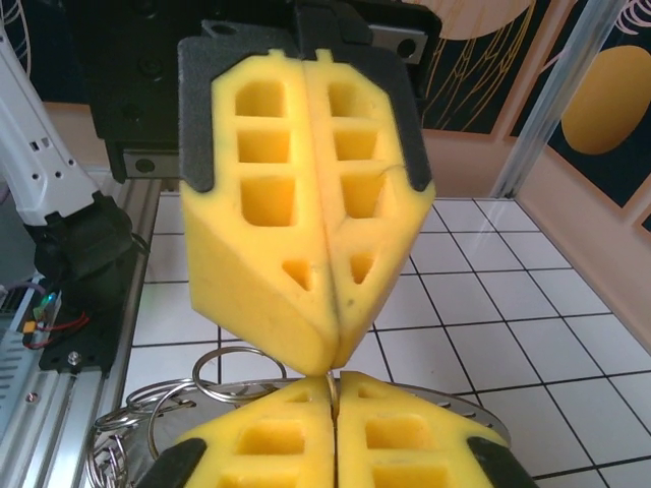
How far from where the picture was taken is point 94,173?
0.687 meters

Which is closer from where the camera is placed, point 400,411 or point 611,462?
point 400,411

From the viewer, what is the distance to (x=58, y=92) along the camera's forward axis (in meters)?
0.619

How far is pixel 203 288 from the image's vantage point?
0.081 metres

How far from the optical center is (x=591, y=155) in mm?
714

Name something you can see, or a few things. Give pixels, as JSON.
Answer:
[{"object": "flat ring", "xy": [333, 391]}]

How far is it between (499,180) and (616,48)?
0.310 m

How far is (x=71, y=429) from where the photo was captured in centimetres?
38.6

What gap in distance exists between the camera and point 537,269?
68.3 centimetres

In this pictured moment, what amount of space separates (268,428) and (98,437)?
40.3cm

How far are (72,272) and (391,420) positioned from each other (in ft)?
1.394

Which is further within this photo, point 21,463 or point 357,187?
point 21,463

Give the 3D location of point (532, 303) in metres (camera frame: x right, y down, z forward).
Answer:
(0.321, 0.086, 0.619)

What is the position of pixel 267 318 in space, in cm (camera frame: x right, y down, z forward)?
(-1.1, 1.3, 7.5)

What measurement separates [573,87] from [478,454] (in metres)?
0.878

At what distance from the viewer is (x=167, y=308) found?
507 mm

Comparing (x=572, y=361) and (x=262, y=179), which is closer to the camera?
(x=262, y=179)

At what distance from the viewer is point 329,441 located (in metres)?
0.063
